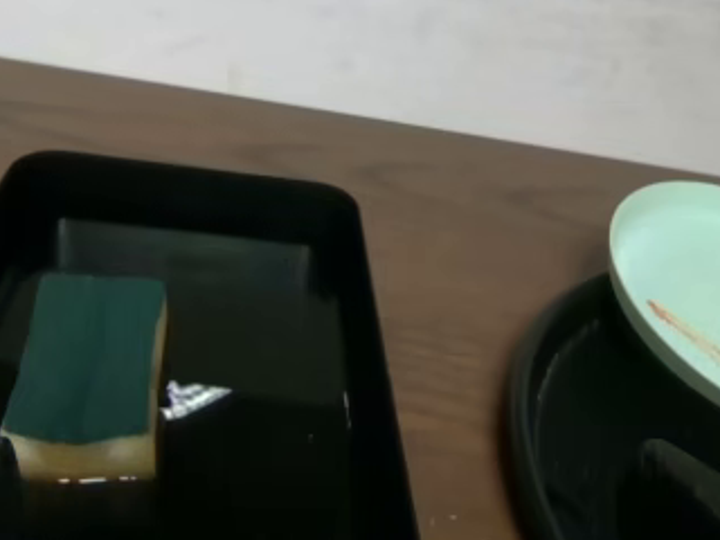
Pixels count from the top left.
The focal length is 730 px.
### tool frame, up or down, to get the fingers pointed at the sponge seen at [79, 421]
Down.

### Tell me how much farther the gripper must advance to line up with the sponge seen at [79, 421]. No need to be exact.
About 14 centimeters.

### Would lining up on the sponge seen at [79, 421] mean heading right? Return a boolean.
False

